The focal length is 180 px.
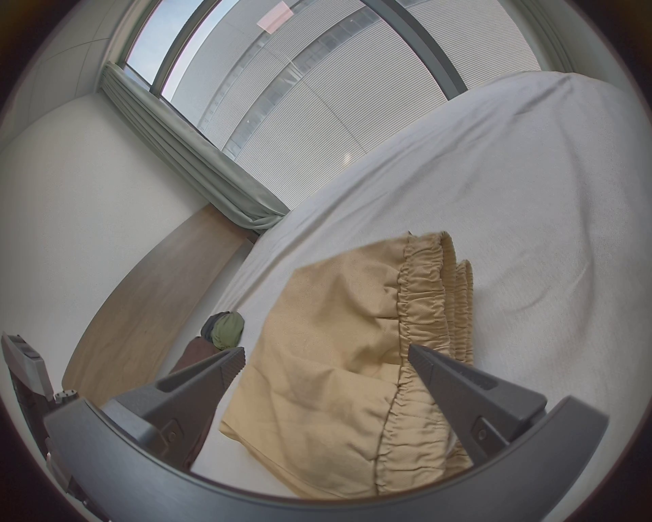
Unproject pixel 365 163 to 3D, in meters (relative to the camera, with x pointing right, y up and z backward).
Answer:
(0.167, 0.403, -0.663)

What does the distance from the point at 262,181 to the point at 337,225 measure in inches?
39.67

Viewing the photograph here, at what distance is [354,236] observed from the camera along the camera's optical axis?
0.304 m

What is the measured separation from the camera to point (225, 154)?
3.380 feet

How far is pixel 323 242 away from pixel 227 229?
3.425 feet

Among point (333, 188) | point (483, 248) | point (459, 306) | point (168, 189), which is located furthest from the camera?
point (168, 189)

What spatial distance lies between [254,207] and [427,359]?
127.9cm

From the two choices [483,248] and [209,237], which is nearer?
[483,248]

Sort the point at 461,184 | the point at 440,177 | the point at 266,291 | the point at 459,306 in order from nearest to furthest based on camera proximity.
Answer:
the point at 459,306, the point at 461,184, the point at 440,177, the point at 266,291

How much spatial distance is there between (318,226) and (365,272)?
0.351 metres

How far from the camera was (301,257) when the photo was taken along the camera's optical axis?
41.7 cm

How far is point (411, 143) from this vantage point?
450 millimetres

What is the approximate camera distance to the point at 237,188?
1.053 m

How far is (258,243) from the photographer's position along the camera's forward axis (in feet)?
3.781

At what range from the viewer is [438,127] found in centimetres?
38.8

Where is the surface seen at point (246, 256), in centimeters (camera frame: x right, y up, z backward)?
(-58.3, 4.0, -123.0)

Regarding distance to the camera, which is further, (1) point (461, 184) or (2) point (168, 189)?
(2) point (168, 189)

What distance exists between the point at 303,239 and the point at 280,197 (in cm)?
85.9

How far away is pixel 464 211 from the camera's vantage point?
0.531ft

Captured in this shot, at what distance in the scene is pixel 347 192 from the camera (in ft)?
1.602

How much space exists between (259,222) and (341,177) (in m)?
0.671

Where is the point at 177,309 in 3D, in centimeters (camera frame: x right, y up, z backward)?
(-75.0, -24.4, -71.4)

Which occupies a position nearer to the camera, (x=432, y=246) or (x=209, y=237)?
(x=432, y=246)
